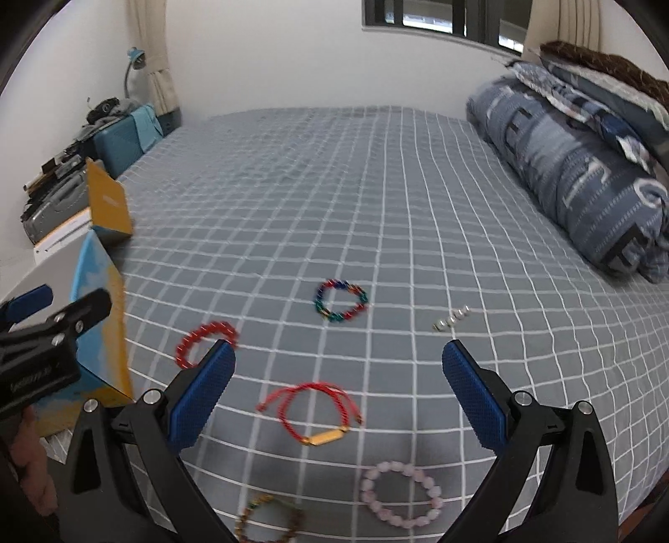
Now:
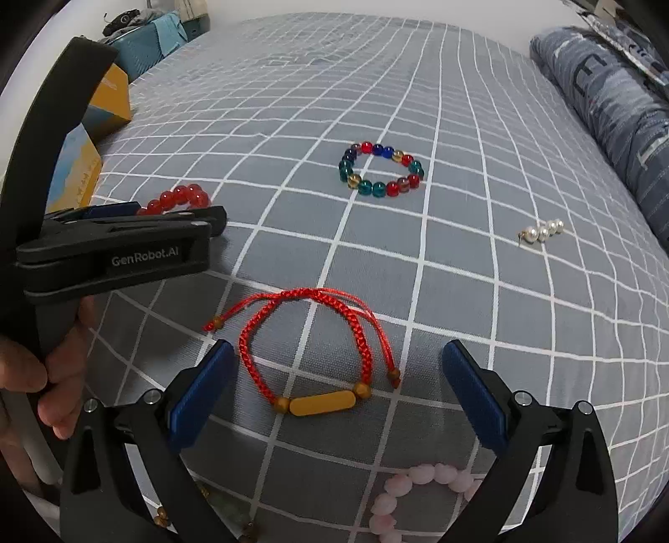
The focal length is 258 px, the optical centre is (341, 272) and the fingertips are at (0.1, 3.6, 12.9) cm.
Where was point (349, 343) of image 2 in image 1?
[334, 407]
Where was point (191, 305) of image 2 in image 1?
[244, 399]
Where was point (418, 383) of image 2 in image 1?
[374, 422]
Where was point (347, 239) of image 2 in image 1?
[325, 352]
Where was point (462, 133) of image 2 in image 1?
[399, 247]
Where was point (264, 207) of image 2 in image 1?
[273, 337]
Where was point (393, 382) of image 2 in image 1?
[359, 423]
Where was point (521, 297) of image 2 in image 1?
[433, 367]
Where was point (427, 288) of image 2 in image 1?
[373, 373]
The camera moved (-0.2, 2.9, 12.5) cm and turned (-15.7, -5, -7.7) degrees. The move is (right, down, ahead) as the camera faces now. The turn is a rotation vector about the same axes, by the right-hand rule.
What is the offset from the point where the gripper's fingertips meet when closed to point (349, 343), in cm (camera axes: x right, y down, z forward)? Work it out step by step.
Match in image 1: (334, 407)
Lens distortion: too large to triangulate
Depth by eye ≈ 12.0 cm
Right of the camera = (x - centre x) * depth / focal length = (349 - 341) * 12.0 / 258 = 0.4 cm
Down from the camera = (y - centre y) * depth / focal length = (343 - 272) * 12.0 / 258 = 3.3 cm
Offset = (right, down, depth) - fingertips = (0.4, 3.3, 12.0) - (0.1, 3.6, 12.9) = (0.3, -0.3, -0.9) cm
Between the fingers? yes
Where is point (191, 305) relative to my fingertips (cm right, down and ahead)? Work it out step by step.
Match in image 1: (244, 399)
Lens distortion: large, but it has little effect on this depth
With the camera's turn undone = (244, 399) rotated by (15.7, 5, 7.7) degrees = (266, 307)
Shift in x = 266 - 191 = 75 px
Pixels from centre = 266 - 341 = -75 px
Depth = (focal length * move right - pixels from centre * move ahead) / shift = (258 * (-0.2) - (-75) * 12.5) / 75 = (-51.6 - (-937.5)) / 75 = 885.9 / 75 = 11.8 cm
Right of the camera ≈ -7.9 cm
Down from the camera ≈ 1.8 cm
Offset = (right, down, depth) - fingertips = (-7.9, 1.8, 11.8) - (0.1, 3.6, 12.9) = (-8.0, -1.8, -1.1) cm
Between the fingers? no
